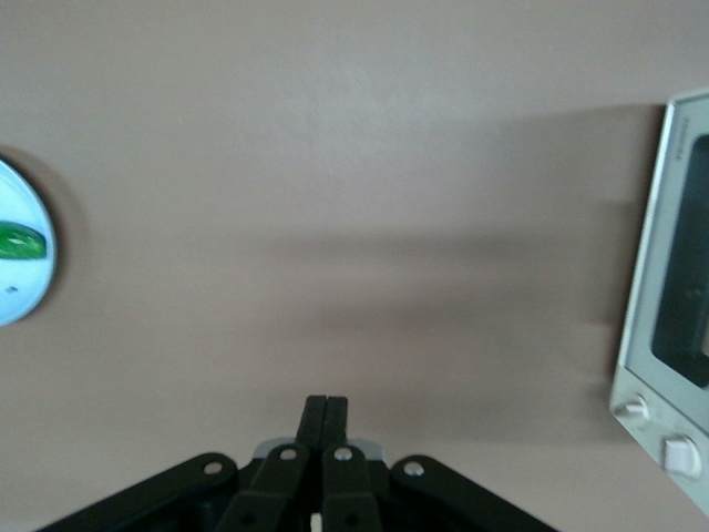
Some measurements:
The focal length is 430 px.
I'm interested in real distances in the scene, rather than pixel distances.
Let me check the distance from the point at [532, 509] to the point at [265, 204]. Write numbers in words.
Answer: fifty-four centimetres
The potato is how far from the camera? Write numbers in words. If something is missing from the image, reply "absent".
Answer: absent
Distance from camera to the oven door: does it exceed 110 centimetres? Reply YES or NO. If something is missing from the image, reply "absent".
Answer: NO
